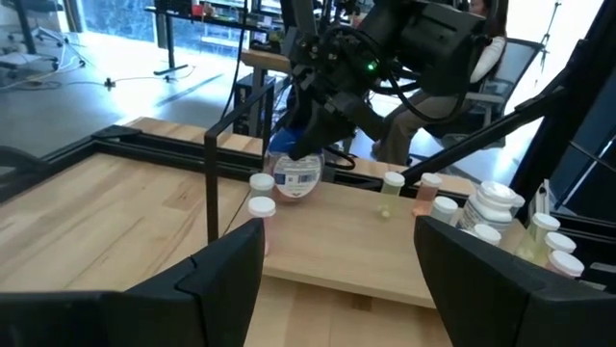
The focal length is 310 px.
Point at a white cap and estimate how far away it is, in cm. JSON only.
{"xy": [563, 260], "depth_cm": 29.7}
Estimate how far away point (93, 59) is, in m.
3.821
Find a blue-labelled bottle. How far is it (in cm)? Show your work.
Pixel: (295, 173)
Endpoints: (264, 163), (323, 168)
Span in pixels = sqrt((323 - 264)^2 + (168 - 163)^2) = 59 px
Real span: about 7.4 cm
Distance from the camera = focal length * real span / span in pixels = 310 * 7.4 / 59 = 38.9 cm
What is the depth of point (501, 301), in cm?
6.3
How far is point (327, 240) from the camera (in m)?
0.368
